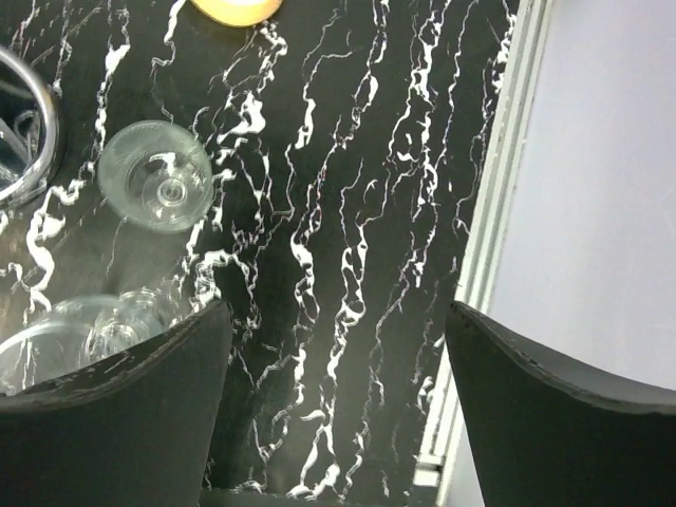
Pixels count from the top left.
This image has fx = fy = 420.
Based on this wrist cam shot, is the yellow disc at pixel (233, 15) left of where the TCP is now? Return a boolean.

true

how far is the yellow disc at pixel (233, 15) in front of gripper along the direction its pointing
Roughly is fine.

33 centimetres

